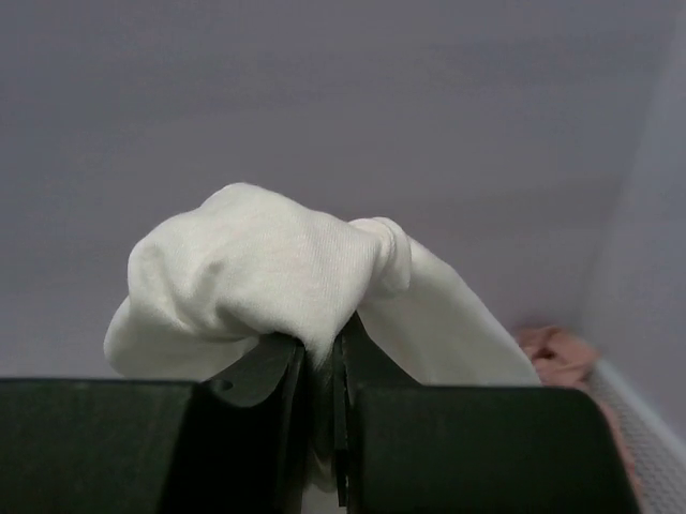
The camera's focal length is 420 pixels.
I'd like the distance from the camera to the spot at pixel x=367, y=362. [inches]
3.5
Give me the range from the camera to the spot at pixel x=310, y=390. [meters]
0.099
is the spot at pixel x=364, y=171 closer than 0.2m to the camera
No
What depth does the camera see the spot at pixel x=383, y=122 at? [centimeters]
47.4
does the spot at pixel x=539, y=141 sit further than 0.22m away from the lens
Yes
